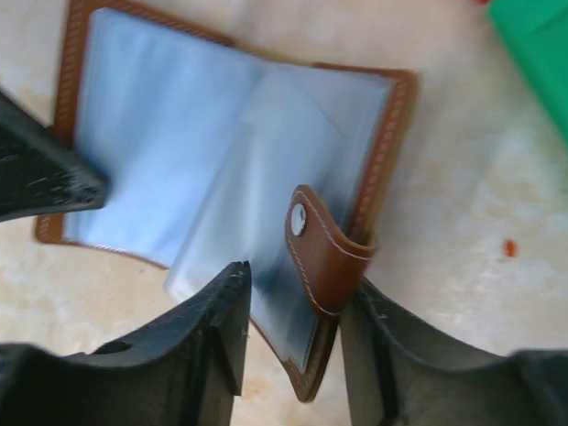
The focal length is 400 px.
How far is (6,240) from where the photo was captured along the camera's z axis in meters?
0.209

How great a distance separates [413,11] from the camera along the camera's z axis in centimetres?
14.7

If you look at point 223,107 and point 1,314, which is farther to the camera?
point 1,314

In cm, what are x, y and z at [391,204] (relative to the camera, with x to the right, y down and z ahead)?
(4.3, -0.3, 15.7)

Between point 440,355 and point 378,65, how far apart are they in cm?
12.0

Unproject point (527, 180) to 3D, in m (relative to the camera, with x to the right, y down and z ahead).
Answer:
(0.091, -0.012, 0.143)

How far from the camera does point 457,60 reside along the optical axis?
14.5 centimetres

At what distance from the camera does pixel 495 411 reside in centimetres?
3.5

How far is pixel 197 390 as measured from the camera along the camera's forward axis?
0.235 ft

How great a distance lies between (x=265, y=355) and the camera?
0.179 meters

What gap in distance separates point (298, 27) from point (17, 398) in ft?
0.516

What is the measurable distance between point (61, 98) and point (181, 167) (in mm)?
48

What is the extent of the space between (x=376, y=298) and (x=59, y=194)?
12.4cm

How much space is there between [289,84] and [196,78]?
0.123ft

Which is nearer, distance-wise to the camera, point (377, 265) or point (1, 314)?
point (377, 265)

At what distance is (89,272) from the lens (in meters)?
0.198

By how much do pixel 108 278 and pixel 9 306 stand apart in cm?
6.5

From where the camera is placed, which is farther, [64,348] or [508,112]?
[64,348]

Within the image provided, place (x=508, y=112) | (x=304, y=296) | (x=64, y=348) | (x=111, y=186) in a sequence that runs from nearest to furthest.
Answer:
(x=304, y=296)
(x=508, y=112)
(x=111, y=186)
(x=64, y=348)

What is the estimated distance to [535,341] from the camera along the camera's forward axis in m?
0.148

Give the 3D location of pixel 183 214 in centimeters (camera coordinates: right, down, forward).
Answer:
(-4.2, 0.1, 16.9)

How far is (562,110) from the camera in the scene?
10.9 cm

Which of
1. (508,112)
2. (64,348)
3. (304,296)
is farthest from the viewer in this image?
(64,348)
